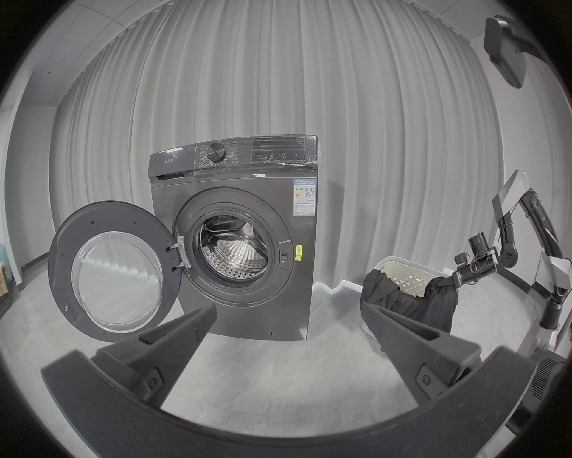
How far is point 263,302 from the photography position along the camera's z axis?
22.30 inches

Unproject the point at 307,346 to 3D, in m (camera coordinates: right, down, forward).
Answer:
(0.101, 0.552, 0.616)

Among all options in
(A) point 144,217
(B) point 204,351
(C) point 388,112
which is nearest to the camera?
(A) point 144,217

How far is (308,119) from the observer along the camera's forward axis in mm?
723

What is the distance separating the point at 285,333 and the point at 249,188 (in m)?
0.623

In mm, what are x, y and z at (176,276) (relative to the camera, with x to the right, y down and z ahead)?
(-401, 174, 484)

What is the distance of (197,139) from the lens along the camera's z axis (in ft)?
2.727

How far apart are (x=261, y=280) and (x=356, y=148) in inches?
34.09

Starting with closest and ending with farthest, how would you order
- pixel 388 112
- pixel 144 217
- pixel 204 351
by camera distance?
pixel 144 217 → pixel 204 351 → pixel 388 112

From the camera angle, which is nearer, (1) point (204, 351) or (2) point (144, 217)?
(2) point (144, 217)

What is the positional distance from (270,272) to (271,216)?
19.9cm

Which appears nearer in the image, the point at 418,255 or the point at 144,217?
the point at 144,217

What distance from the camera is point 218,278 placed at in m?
0.591

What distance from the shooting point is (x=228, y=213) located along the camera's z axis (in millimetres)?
474

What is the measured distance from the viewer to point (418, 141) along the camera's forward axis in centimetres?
73.3

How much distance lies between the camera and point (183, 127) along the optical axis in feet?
2.515

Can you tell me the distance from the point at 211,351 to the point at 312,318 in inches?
21.73

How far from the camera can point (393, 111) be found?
692 mm

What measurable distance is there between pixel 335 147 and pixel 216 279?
0.898 metres

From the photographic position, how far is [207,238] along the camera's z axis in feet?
1.944

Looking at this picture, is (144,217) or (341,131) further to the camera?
(341,131)

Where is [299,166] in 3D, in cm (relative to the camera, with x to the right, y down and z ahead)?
(3.9, -17.7, 42.5)

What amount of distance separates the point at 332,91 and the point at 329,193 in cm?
62.4
